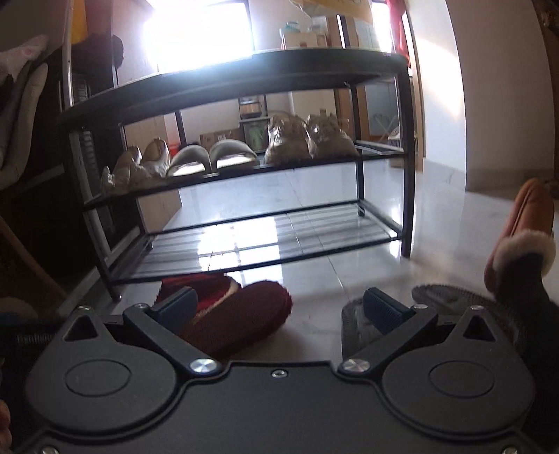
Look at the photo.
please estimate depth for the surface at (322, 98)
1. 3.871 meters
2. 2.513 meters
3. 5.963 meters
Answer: 2.
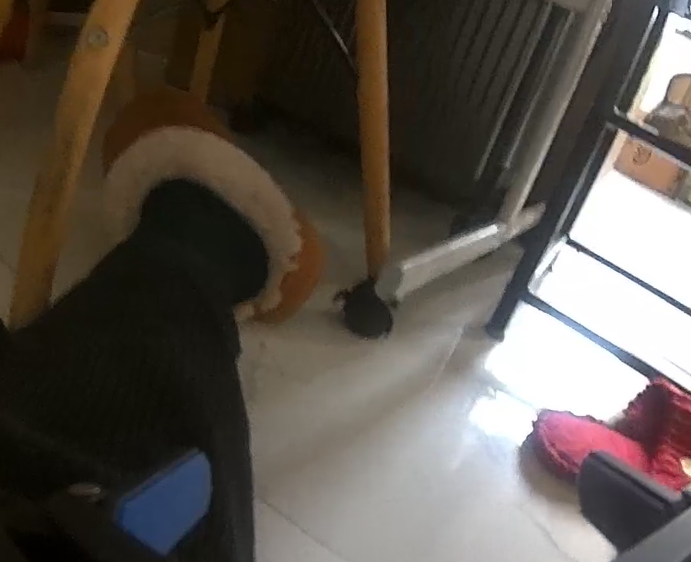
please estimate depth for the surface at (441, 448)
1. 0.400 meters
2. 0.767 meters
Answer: 1.
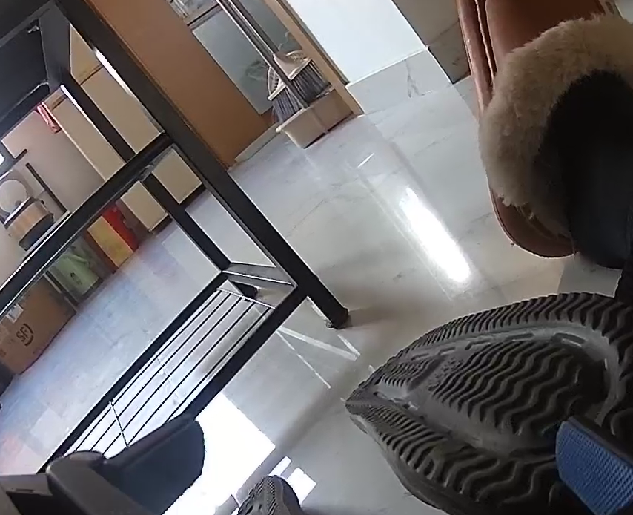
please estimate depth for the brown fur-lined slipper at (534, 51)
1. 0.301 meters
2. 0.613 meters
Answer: 1.
